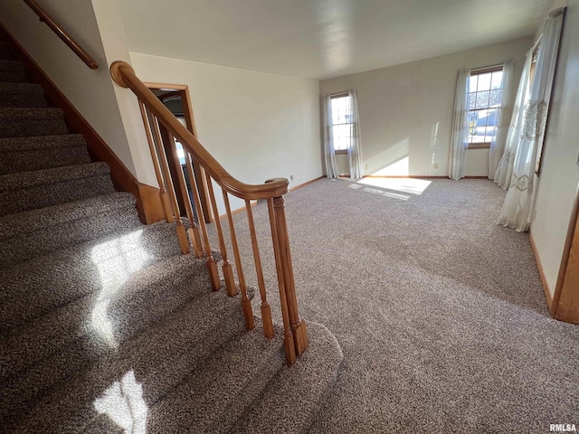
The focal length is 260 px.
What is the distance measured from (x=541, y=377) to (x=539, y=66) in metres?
2.78

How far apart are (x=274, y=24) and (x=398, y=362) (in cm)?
310

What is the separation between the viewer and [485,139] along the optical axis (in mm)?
5043

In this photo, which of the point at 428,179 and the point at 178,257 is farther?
the point at 428,179

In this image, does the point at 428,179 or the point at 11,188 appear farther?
the point at 428,179

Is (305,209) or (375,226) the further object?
(305,209)

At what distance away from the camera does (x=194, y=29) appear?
2557mm

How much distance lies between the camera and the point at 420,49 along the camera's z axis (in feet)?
13.9

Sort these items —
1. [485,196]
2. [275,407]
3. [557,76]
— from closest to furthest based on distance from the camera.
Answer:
[275,407] → [557,76] → [485,196]

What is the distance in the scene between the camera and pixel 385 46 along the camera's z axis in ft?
12.6

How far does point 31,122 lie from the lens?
5.27 ft

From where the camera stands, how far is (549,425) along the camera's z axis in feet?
3.66

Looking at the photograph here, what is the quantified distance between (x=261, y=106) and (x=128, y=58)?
11.6 ft

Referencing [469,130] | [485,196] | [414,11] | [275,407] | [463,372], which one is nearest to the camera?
[275,407]

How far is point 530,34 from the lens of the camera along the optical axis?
411 centimetres

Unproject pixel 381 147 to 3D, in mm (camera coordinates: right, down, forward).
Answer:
(2160, -1628, 6086)

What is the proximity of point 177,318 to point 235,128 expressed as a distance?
3.59m

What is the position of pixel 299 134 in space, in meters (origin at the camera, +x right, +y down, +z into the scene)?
(0.24, -1.89, 5.91)

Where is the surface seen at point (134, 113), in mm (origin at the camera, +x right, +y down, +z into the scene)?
(-871, -582, 1453)

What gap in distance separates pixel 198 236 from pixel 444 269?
2097mm

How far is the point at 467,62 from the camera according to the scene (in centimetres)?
478

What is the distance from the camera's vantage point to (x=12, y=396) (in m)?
0.86

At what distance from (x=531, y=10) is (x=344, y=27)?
2.20 metres
